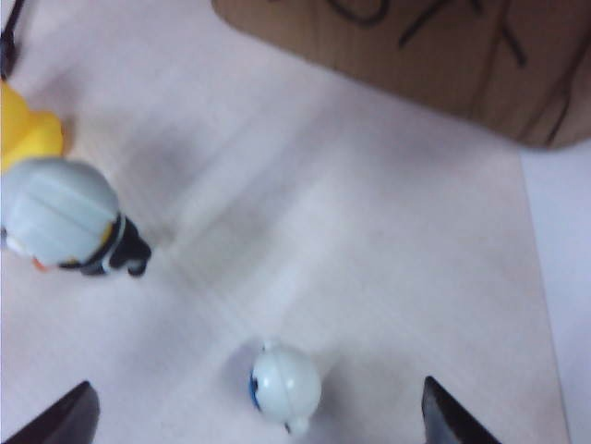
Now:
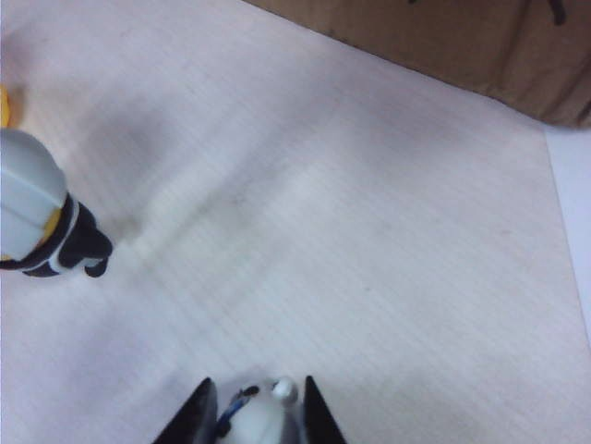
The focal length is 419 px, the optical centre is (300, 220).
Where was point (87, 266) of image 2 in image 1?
[130, 268]
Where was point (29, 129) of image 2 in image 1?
[80, 154]
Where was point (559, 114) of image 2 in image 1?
[531, 137]
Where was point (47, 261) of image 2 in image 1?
[101, 263]
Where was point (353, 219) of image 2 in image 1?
[351, 228]
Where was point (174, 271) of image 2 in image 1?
[201, 272]
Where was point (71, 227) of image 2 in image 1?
[120, 236]
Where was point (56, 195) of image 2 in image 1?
[111, 211]
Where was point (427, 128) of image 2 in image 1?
[416, 149]
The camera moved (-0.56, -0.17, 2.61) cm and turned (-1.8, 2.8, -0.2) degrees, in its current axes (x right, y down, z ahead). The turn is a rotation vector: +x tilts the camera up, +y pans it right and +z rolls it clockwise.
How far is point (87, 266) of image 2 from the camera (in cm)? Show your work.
Same point in image 1: (130, 268)
Lens distortion: small
Corrected for the turn = (130, 268) rotated by (1.8, -2.8, 0.2) degrees = (106, 255)
Parallax in x = 106 - 87 = 19 px
Pixels from centre = 106 - 300 = -194 px
Depth = (focal length * move right - pixels from centre * move ahead) / parallax = (419 * (-0.56) - (-194) * 2.61) / 19 = (-234.64 - (-506.34)) / 19 = 271.7 / 19 = 14.3 cm
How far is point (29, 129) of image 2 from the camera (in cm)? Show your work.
Same point in image 1: (80, 154)
Lens distortion: small
Corrected for the turn = (80, 154) rotated by (1.8, -2.8, 0.2) degrees = (52, 138)
Parallax in x = 52 - 29 = 23 px
Pixels from centre = 52 - 300 = -248 px
Depth = (focal length * move right - pixels from centre * move ahead) / parallax = (419 * (-0.56) - (-248) * 2.61) / 23 = (-234.64 - (-647.28)) / 23 = 412.64 / 23 = 17.9 cm
